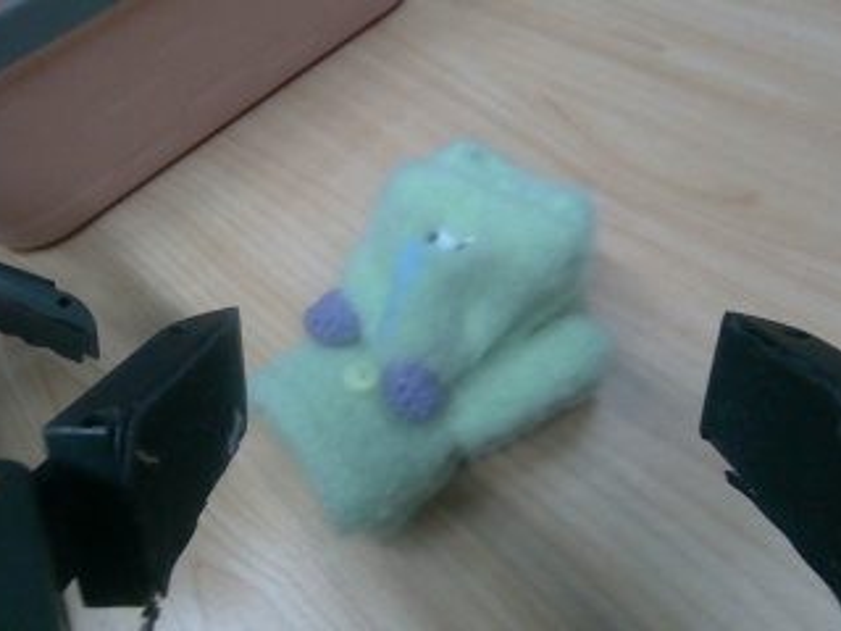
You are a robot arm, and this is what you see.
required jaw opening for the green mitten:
4 inches
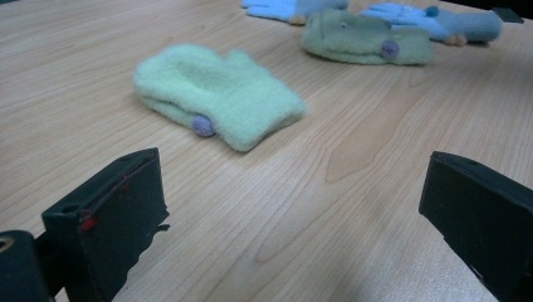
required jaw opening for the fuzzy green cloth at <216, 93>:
4 inches
